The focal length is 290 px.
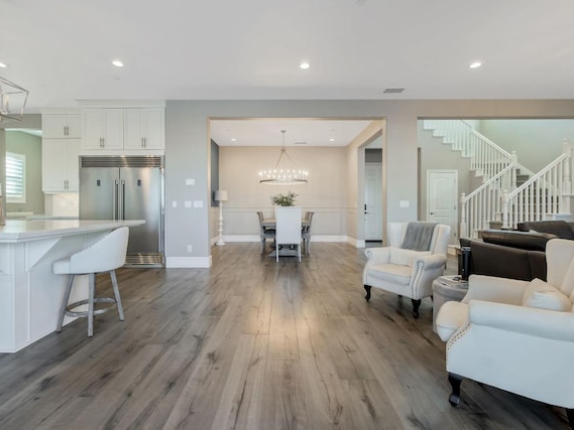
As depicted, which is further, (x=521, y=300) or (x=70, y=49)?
(x=70, y=49)

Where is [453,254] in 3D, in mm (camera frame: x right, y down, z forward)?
(3619, 858, 6475)

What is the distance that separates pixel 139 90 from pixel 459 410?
5.30 m

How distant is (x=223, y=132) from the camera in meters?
7.12

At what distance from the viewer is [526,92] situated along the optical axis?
472 cm

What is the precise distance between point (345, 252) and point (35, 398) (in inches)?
236

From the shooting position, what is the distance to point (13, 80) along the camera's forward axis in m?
4.10

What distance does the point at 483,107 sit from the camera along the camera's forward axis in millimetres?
5017

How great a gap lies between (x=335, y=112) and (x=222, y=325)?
3899mm

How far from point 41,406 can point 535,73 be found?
6.07 m

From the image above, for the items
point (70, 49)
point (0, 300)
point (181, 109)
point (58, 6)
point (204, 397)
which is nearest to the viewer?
point (204, 397)

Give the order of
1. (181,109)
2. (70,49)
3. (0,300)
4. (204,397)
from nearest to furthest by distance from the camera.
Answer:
(204,397), (0,300), (70,49), (181,109)

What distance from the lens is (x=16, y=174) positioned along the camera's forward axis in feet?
21.3

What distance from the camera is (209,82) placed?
4.26 metres

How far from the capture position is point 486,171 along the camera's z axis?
7.16 meters

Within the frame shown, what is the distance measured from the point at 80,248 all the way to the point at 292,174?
249 inches

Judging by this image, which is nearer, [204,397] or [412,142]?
[204,397]

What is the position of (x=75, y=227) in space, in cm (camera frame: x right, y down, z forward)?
(-173, 10, 234)

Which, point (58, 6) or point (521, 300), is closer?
point (521, 300)

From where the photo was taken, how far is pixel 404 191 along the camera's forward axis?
199 inches

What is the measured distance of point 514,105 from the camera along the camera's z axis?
5.04 m

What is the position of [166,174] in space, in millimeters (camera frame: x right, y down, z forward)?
(-2083, -698, 5012)

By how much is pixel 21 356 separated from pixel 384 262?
3.42 metres
